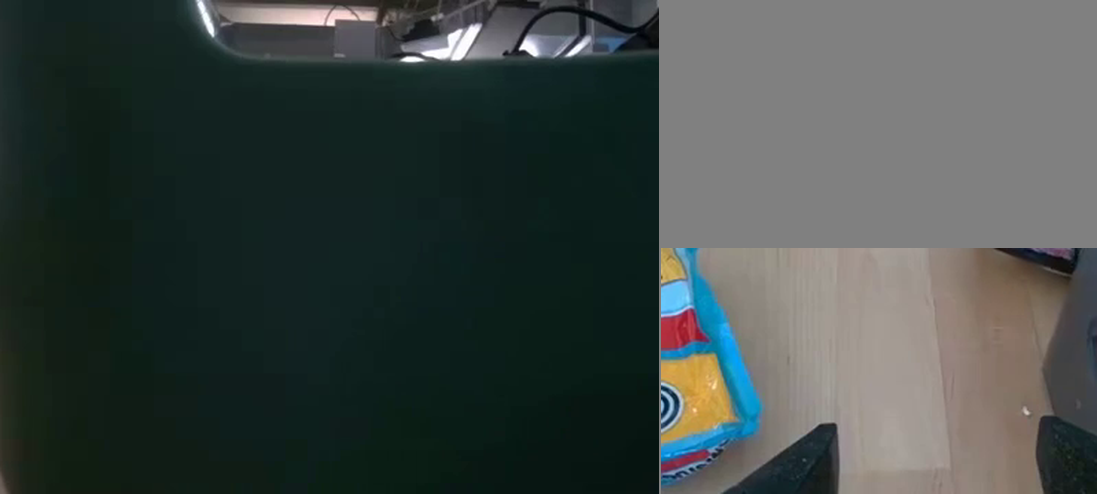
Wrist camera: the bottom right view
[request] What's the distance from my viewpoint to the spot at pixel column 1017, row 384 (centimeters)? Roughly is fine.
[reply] 22 cm
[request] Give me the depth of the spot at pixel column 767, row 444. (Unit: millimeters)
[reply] 200 mm
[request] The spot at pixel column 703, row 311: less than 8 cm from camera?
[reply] no
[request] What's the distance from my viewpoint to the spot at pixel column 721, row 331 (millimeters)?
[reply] 199 mm
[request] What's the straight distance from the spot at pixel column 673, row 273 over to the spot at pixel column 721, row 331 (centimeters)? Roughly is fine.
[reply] 3 cm
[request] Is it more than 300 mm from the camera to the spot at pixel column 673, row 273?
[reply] no
